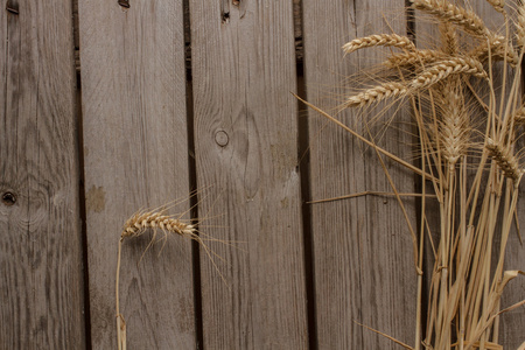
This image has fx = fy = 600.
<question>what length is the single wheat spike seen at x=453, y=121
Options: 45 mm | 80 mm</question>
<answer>80 mm</answer>
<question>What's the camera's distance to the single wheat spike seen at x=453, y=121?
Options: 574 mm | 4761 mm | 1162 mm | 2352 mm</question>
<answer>574 mm</answer>
